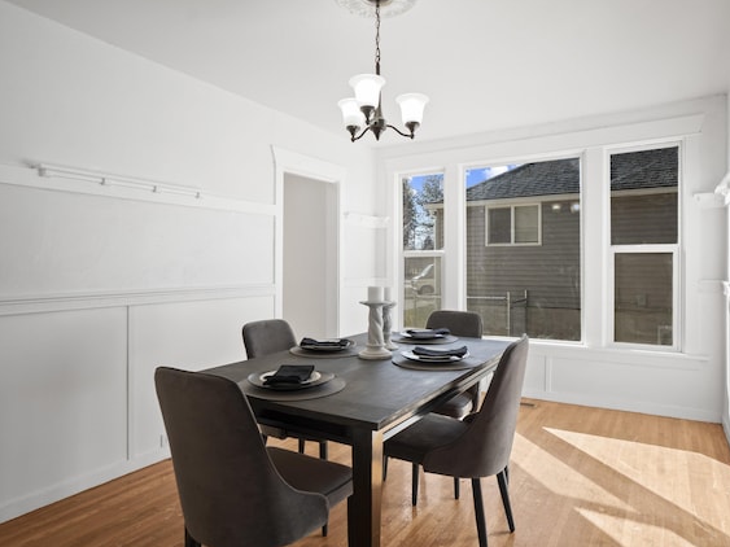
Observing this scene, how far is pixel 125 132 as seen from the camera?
2.97 metres

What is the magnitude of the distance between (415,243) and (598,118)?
211 cm

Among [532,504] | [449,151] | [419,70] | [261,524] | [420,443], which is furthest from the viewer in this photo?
[449,151]

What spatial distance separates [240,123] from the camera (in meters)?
3.75

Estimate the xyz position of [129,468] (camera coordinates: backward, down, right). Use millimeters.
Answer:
(-2973, 1169, -1413)

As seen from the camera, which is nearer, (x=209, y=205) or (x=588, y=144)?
(x=209, y=205)

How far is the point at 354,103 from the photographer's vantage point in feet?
8.42

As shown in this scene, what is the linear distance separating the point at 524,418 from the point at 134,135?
11.5 ft

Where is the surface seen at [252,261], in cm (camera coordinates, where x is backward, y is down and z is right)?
(-385, -10, -88)

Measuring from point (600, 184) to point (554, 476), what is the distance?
2590mm

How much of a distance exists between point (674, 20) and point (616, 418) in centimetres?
287

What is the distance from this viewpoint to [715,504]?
8.29ft

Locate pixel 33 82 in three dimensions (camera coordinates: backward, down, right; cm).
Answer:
(-255, -98, -170)

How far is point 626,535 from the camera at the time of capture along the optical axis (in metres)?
2.24

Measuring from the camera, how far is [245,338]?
2.77 m

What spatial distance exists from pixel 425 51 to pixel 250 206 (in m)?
1.72

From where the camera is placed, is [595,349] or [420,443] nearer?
[420,443]

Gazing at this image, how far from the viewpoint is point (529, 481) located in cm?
283

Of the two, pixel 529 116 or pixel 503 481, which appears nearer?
pixel 503 481

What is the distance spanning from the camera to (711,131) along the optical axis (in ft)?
12.4

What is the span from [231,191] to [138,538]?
90.9 inches

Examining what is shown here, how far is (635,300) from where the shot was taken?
4226 mm

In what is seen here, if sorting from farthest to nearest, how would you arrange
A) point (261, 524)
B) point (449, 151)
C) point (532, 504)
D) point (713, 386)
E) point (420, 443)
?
point (449, 151), point (713, 386), point (532, 504), point (420, 443), point (261, 524)
